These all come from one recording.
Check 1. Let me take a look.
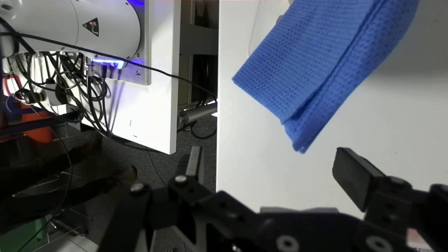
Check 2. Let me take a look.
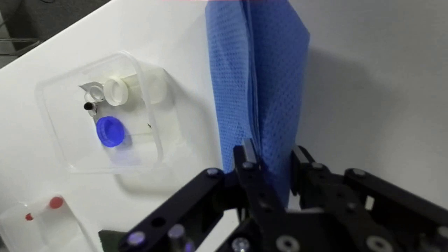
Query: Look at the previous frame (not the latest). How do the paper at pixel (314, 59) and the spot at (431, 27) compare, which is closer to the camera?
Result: the paper at pixel (314, 59)
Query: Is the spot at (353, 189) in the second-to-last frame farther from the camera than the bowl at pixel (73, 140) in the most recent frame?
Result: no
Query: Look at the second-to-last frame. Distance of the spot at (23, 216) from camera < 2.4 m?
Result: yes
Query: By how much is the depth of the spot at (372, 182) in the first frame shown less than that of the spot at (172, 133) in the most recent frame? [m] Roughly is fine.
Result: 0.16 m
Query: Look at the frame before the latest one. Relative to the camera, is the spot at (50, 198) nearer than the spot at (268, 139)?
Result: no
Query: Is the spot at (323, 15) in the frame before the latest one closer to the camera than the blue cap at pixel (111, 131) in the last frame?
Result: yes
